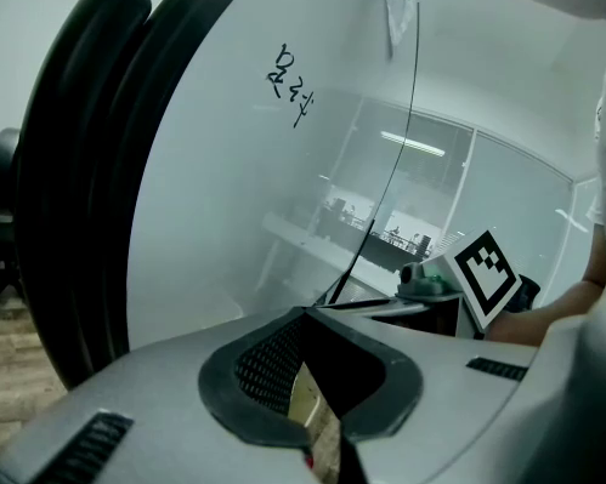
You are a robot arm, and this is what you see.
Which of the two, the spot at column 165, row 118 or the spot at column 321, row 312, is further from the camera? Reply in plain English. -> It's the spot at column 321, row 312.
Which of the two, the spot at column 451, row 194 or the spot at column 368, row 79, is further from the camera? Reply in plain English. -> It's the spot at column 451, row 194.
Which of the two, the spot at column 194, row 174 or the spot at column 383, row 240, is further from the camera? Reply in plain English. -> It's the spot at column 383, row 240.
What's the distance from my viewpoint to the spot at column 258, row 273? Reply in plain English. -> 0.164m from the camera.
If you stretched a string from the spot at column 451, row 194 straight to the spot at column 165, row 118, how long would it be? Reply in plain English. -> Just about 1.976m.
Taking depth into account, what's the distance between the spot at column 368, row 79 and the spot at column 258, row 273? Reply in plain English. -> It's about 0.253m.
Estimate the true distance between the spot at column 321, row 312 and the spot at column 194, row 174. Reply in plain English. -> About 0.094m.
